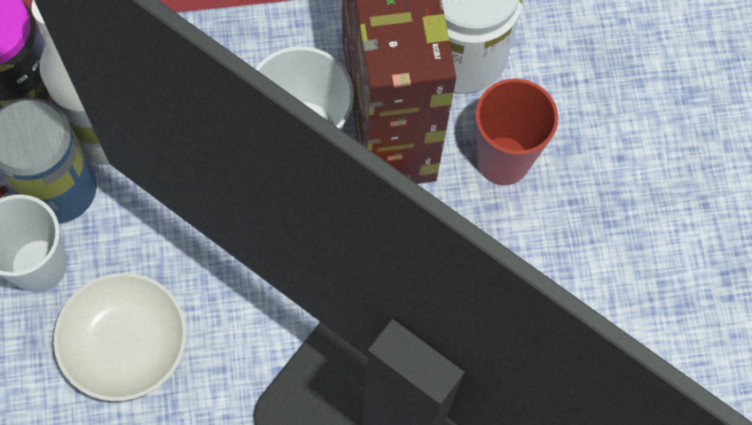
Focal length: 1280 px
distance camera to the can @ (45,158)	0.99 m
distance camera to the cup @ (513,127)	1.12 m
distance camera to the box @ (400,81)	0.92 m
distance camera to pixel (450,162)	1.13 m
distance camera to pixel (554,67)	1.16 m
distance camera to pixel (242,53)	1.16 m
